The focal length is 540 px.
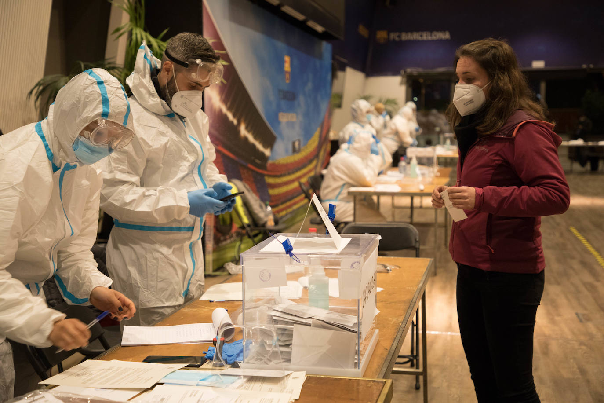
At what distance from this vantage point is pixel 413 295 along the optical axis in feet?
7.06

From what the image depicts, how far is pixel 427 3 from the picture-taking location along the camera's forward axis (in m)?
15.1

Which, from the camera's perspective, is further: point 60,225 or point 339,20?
point 339,20

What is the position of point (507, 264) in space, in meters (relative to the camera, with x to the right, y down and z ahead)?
(0.68, 0.21, 1.78)

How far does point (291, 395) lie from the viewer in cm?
130

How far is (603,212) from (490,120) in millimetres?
7344

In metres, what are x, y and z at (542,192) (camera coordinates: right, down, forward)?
(0.75, -0.03, 1.67)

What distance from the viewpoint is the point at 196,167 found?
234cm

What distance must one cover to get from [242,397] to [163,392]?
20 cm

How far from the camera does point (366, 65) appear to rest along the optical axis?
15.6 m

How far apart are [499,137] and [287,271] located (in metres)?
0.87

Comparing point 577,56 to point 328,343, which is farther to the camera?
point 577,56

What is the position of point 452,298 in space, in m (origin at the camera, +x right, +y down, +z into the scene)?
(1.22, 0.79, 4.36)

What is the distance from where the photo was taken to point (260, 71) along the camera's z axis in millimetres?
6152

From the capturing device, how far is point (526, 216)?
67.7 inches

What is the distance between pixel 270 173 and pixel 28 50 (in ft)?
11.5

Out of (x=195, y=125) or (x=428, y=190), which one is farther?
(x=428, y=190)

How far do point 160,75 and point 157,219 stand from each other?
617 mm

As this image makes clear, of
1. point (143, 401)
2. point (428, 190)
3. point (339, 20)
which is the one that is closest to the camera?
point (143, 401)

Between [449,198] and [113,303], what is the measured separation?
1.14 metres

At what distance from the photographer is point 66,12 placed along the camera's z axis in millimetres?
4375

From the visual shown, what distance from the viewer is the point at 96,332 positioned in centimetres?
202

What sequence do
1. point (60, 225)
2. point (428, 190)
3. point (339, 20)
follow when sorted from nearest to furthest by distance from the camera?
point (60, 225) → point (428, 190) → point (339, 20)
